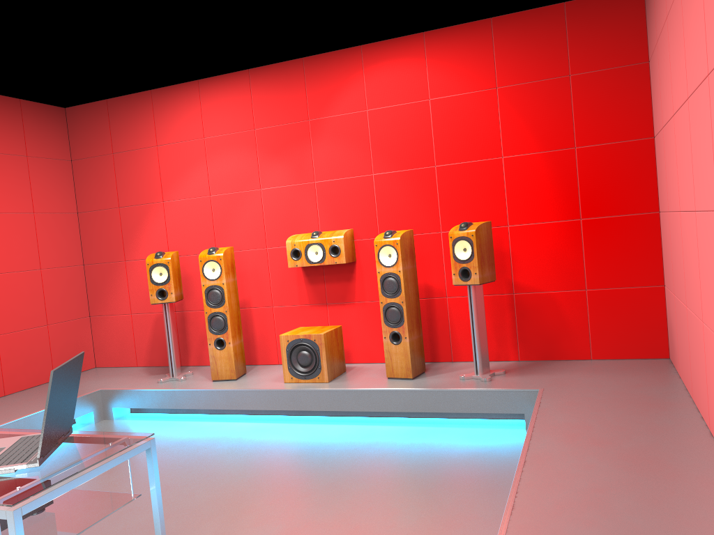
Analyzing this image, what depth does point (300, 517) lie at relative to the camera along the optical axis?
2886 millimetres

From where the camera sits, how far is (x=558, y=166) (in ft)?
14.3

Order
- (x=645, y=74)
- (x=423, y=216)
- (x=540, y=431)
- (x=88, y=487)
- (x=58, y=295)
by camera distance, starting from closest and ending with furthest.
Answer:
(x=540, y=431) → (x=88, y=487) → (x=645, y=74) → (x=423, y=216) → (x=58, y=295)

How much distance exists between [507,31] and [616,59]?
0.76 metres

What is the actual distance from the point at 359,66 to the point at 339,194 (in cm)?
100

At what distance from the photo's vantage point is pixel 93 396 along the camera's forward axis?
4896mm

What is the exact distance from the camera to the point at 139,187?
563 cm

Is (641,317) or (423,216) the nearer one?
(641,317)

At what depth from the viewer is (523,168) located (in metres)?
4.44

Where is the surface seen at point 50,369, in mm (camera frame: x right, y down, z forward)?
(-2723, 908, 5494)

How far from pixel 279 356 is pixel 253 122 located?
199 cm

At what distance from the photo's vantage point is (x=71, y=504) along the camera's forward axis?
6.80 ft

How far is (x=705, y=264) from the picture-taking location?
260 cm

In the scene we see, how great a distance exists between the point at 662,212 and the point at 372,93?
7.36ft

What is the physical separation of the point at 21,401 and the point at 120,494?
10.6 ft

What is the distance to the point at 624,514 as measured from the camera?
2117 millimetres

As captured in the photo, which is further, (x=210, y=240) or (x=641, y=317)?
(x=210, y=240)

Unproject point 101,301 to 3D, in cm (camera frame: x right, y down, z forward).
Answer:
(-244, 33, 589)

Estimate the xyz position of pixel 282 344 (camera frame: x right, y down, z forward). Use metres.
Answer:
(-0.55, 0.57, 4.55)

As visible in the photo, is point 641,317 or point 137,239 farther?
point 137,239

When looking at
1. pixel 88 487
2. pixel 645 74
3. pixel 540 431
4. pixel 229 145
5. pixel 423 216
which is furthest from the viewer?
pixel 229 145

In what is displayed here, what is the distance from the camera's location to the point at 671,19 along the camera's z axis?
3019 millimetres

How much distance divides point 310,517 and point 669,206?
2.68 m
